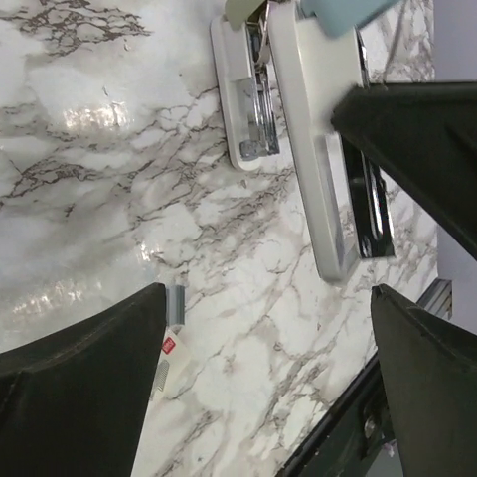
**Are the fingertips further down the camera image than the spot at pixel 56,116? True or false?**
True.

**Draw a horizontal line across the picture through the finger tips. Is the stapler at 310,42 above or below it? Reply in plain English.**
The stapler at 310,42 appears above the finger tips in the picture.

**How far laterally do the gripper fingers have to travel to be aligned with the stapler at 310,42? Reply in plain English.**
Lining my fingers up with the stapler at 310,42 takes a sideways move of 0.6 in right.

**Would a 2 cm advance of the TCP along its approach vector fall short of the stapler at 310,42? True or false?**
true

